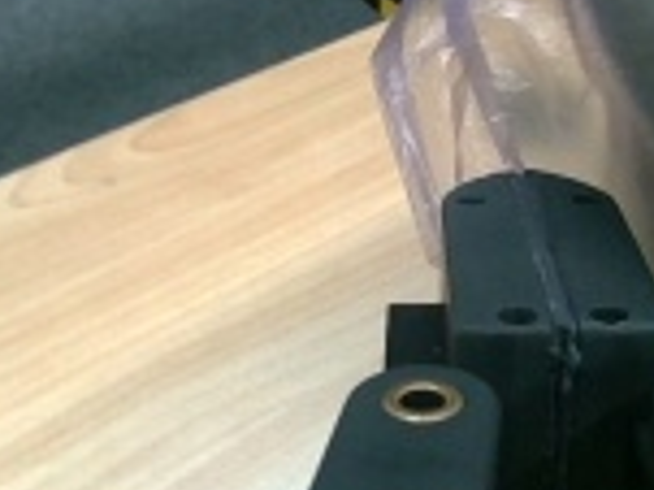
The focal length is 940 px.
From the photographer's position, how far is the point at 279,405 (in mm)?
280

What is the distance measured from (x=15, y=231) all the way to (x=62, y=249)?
0.018 m

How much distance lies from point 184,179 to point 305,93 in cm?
6.8

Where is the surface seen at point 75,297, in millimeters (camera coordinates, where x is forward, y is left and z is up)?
(308, 78, -16)

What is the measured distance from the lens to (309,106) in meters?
0.379

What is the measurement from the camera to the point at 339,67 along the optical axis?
39.7 cm

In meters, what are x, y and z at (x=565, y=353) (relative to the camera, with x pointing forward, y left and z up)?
(0.084, -0.022, -0.010)

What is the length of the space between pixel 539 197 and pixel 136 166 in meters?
0.259

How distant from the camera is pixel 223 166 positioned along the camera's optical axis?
0.353 m

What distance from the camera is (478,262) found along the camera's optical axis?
9.5 centimetres

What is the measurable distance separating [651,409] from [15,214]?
11.46 inches

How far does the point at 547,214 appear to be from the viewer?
105 millimetres

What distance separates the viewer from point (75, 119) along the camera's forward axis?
1403mm

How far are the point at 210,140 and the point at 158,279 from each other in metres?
0.072

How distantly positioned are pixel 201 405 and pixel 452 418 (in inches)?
8.39

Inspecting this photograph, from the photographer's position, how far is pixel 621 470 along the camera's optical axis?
0.085 metres

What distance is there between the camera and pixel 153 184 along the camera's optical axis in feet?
1.137

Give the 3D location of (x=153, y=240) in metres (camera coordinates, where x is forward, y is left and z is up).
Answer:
(0.326, 0.057, 0.001)
